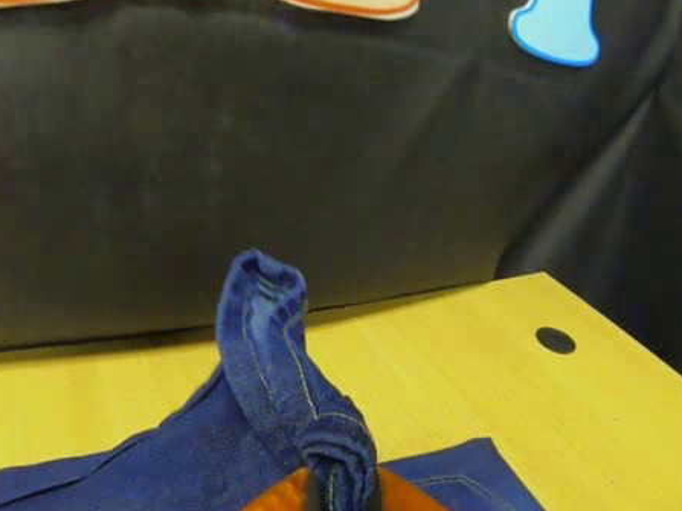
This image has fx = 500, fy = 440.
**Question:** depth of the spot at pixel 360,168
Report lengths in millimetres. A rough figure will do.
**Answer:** 428 mm.

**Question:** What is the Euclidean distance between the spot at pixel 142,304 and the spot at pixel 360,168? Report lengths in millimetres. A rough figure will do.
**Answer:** 234 mm.

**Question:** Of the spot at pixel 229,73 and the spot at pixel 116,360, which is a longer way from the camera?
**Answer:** The spot at pixel 116,360.

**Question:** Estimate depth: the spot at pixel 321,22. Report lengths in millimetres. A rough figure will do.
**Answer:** 326 mm.

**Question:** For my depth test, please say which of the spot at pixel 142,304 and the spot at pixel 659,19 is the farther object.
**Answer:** The spot at pixel 659,19.

